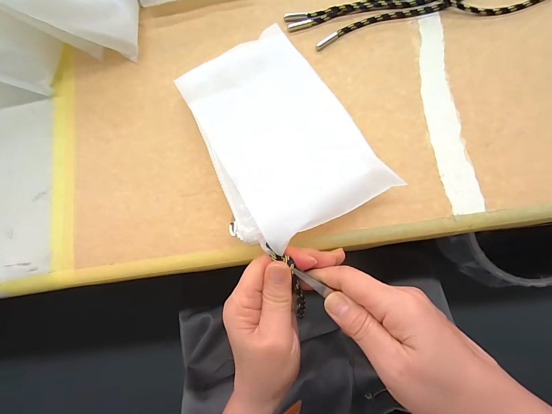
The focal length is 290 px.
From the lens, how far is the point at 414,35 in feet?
0.937

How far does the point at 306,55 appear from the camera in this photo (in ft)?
0.963

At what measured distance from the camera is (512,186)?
0.254 metres

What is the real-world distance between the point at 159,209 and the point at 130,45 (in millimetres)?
175

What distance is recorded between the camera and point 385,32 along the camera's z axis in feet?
0.949

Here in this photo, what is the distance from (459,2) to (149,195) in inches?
14.06

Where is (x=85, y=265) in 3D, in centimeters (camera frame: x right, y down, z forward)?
(-17.9, 5.5, 27.3)

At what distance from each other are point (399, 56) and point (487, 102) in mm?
93

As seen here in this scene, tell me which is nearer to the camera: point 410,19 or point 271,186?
point 271,186

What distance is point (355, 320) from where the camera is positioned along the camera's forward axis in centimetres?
20.5

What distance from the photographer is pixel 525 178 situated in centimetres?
25.7

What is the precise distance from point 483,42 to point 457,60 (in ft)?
0.105

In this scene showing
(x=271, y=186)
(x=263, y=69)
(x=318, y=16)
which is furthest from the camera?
(x=318, y=16)

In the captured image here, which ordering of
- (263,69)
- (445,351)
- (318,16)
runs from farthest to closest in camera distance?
(318,16), (263,69), (445,351)

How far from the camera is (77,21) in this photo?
266 millimetres

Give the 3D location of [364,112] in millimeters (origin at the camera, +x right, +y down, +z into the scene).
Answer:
(85, -91, 277)

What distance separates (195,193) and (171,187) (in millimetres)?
25

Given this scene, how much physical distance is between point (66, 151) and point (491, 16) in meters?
0.444

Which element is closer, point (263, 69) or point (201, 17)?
point (263, 69)

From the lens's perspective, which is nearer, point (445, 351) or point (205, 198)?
point (445, 351)

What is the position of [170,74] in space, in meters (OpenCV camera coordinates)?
(-0.110, -0.138, 0.300)

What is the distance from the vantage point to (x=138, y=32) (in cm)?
31.1

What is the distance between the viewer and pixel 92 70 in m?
0.311
